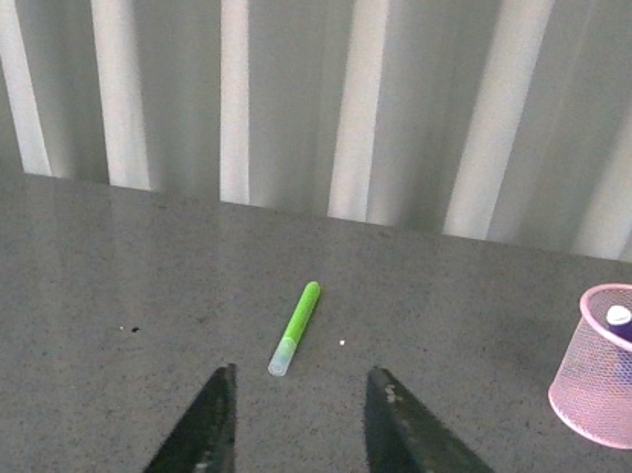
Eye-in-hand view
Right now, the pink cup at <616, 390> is 42.5 cm from the gripper tips.
